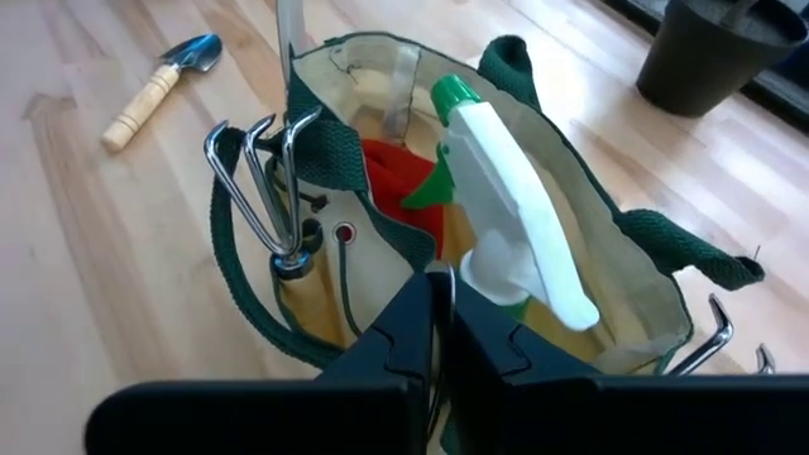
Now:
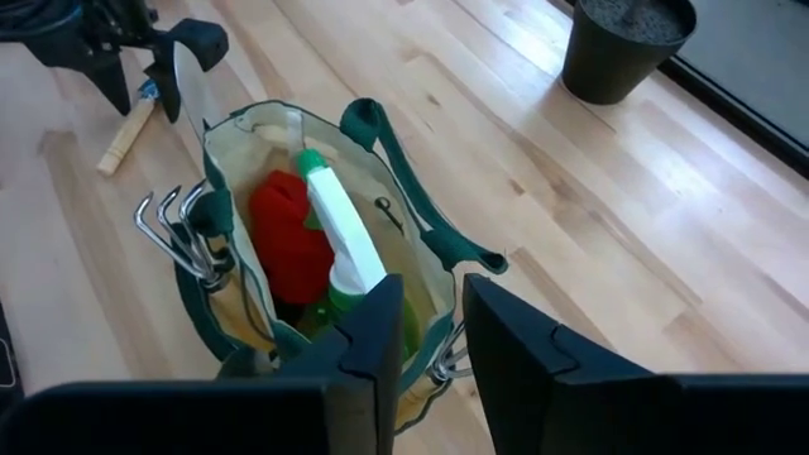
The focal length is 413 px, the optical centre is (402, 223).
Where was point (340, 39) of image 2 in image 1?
[394, 29]
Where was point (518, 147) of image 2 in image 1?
[605, 153]
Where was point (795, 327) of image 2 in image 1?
out of view
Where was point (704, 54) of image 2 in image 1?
hidden
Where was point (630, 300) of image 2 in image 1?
[768, 333]
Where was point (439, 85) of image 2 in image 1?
hidden
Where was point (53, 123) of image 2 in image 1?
[47, 86]
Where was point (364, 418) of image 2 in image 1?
on the gripper
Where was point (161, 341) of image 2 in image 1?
[178, 368]
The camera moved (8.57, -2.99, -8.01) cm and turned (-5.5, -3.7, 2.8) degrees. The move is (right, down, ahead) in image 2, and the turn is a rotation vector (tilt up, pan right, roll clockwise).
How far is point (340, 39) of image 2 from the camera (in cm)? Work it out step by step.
In image 1: (394, 29)
Lens distortion: small
Corrected for the turn = (394, 29) rotated by (5.5, 3.7, -2.8) degrees = (410, -22)
Shift in x = 410 - 340 = 70 px
Pixels from centre = 410 - 402 = 8 px
Depth = (focal length * move right - pixels from centre * move ahead) / shift = (413 * 8.57 - 8 * (-8.01)) / 70 = (3539.41 - (-64.08)) / 70 = 3603.49 / 70 = 51.5 cm
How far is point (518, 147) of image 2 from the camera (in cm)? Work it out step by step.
In image 1: (605, 153)
Lens distortion: small
Corrected for the turn = (605, 153) rotated by (5.5, 3.7, -2.8) degrees = (640, 97)
Shift in x = 640 - 518 = 122 px
Pixels from centre = 640 - 402 = 238 px
Depth = (focal length * move right - pixels from centre * move ahead) / shift = (413 * 8.57 - 238 * (-8.01)) / 122 = (3539.41 - (-1906.38)) / 122 = 5445.79 / 122 = 44.6 cm
